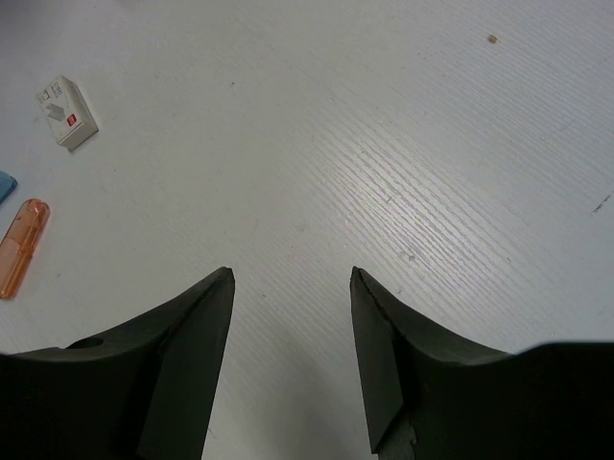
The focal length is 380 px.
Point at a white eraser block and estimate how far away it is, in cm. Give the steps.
Position in the image: (71, 122)
Endpoints: (51, 83), (81, 142)
Size in the image = √((81 - 51)² + (142 - 83)²) = 66 px
Actual size ≈ 5.7 cm
Distance from the camera = focal length · actual size / size in the image = 380 · 5.7 / 66 = 32.8 cm
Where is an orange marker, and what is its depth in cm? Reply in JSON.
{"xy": [17, 246], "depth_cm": 30.3}
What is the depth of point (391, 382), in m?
0.080
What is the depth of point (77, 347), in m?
0.074
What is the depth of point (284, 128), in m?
0.276
